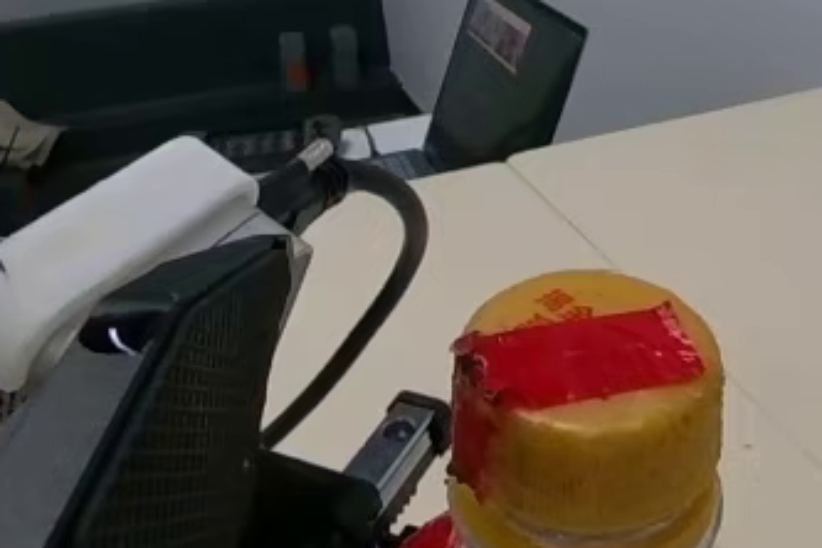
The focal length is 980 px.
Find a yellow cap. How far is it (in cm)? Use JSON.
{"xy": [603, 492], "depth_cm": 9.4}
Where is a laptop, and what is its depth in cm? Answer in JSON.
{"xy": [514, 48], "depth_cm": 94.8}
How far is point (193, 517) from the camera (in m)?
0.075
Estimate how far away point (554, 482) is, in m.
0.094
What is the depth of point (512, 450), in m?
0.095
